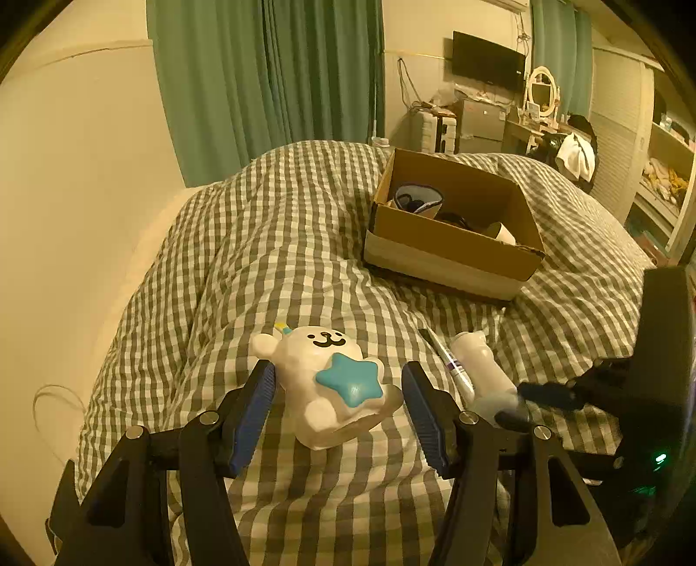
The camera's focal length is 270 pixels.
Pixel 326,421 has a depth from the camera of 3.7in.
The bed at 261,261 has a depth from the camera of 10.2in.
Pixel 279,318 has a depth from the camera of 8.0in.
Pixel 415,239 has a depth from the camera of 11.1in.
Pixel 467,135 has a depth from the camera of 61.9in.
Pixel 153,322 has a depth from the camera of 11.9in.
